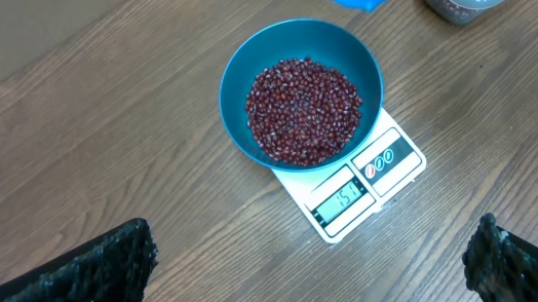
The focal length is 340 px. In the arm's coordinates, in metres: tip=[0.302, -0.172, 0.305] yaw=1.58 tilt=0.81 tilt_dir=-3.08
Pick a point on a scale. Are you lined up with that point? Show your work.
Scale: at (341, 192)
Spot straight below the gripper: (329, 241)
Error right in the picture ≈ 0.014 m
Error up in the picture ≈ 0.054 m
Picture right, in the arm's axes = (cos(yaw), sin(yaw)) = (cos(1.58), sin(1.58)) = (-0.009, 1.000)
Picture up, in the arm's axes = (-sin(yaw), cos(yaw)) = (-1.000, -0.009)
Move = error right × picture right + error up × picture up = 0.014 × (-0.009, 1.000) + 0.054 × (-1.000, -0.009) = (-0.054, 0.014) m
New position = tip + move = (0.302, -0.172) + (-0.054, 0.014) = (0.248, -0.158) m
Distance to move = √((-0.054)² + 0.014²) = 0.056 m
Lined up (within 0.02 m)? 0.056 ≥ 0.02, so no
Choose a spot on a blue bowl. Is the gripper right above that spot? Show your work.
Blue bowl: at (300, 38)
Spot straight below the gripper: (329, 241)
Error right in the picture ≈ -0.031 m
Error up in the picture ≈ 0.222 m
Picture right, in the arm's axes = (cos(yaw), sin(yaw)) = (cos(1.58), sin(1.58)) = (-0.009, 1.000)
Picture up, in the arm's axes = (-sin(yaw), cos(yaw)) = (-1.000, -0.009)
Move = error right × picture right + error up × picture up = -0.031 × (-0.009, 1.000) + 0.222 × (-1.000, -0.009) = (-0.222, -0.033) m
New position = tip + move = (0.302, -0.172) + (-0.222, -0.033) = (0.080, -0.205) m
Distance to move = √((-0.222)² + (-0.033)²) = 0.224 m
Lined up (within 0.02 m)? 0.224 ≥ 0.02, so no
